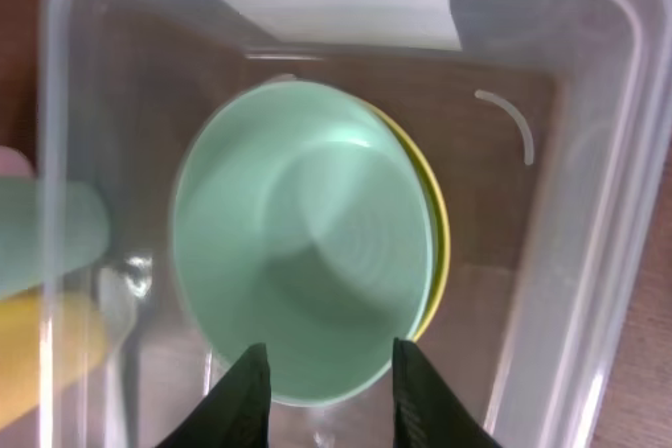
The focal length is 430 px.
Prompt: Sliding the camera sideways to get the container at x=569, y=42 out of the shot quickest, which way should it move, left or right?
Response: Left

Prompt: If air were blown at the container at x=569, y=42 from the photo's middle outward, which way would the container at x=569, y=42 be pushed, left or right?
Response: Right

